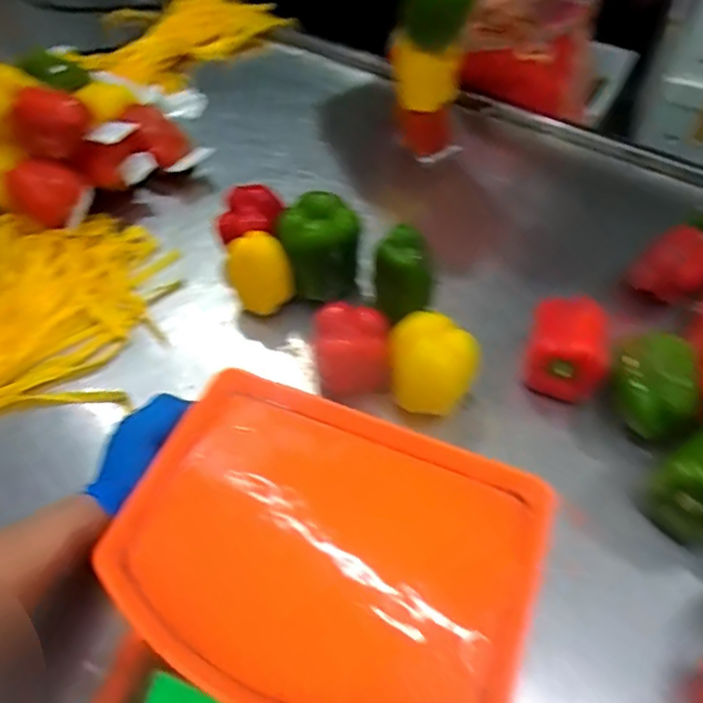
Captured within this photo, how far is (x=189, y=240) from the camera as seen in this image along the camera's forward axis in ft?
2.61

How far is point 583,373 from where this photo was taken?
25.21 inches

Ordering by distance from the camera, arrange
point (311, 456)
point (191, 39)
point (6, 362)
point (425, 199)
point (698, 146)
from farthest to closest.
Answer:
1. point (698, 146)
2. point (191, 39)
3. point (425, 199)
4. point (6, 362)
5. point (311, 456)

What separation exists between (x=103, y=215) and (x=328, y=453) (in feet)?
1.62

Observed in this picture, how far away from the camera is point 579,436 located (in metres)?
0.66

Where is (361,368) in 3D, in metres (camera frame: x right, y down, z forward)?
(0.011, 0.018, 0.635)

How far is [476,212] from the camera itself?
874 millimetres

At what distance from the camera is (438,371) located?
2.067ft

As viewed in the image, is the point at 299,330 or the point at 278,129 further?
the point at 278,129

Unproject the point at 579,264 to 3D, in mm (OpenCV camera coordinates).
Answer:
(299, -115, 813)

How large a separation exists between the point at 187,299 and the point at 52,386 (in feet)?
0.58

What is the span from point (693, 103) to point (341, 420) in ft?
5.93

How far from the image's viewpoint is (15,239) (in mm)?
766

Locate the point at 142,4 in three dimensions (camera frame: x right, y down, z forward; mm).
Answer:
(-392, -650, 1161)

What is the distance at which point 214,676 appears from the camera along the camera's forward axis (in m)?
0.39

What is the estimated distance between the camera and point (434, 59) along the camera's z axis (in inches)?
31.27

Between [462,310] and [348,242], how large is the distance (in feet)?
0.64

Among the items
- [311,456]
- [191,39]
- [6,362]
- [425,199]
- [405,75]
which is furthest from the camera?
[191,39]

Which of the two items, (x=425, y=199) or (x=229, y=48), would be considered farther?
(x=229, y=48)

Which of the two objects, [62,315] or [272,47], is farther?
[272,47]

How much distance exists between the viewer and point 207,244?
2.579 feet

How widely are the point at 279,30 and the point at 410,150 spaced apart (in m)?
0.44

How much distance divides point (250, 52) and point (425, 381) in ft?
2.53
